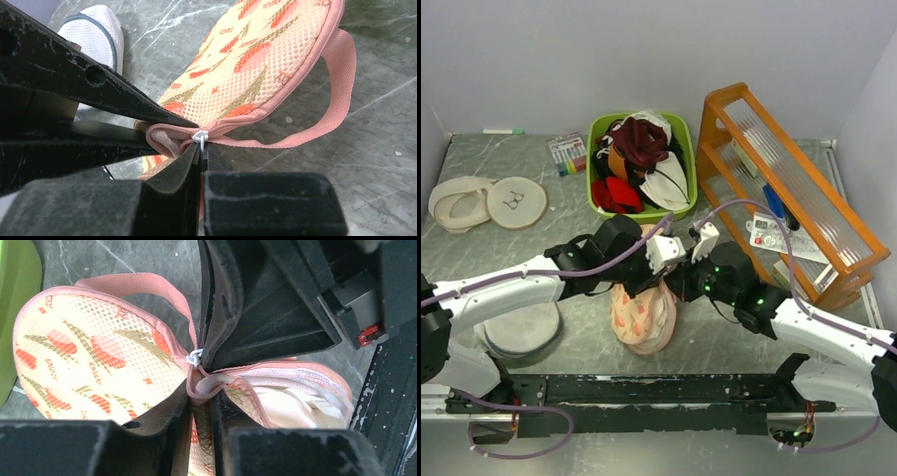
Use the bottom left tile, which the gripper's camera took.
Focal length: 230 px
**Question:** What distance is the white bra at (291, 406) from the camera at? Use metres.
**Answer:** 0.155 m

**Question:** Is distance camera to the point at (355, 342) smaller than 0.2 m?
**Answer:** yep

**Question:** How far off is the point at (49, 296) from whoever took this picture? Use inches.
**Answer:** 6.4 in

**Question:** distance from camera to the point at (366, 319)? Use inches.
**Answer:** 3.0 in

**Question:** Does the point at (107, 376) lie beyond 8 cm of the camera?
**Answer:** yep

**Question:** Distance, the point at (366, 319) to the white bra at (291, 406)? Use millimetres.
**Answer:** 90 mm

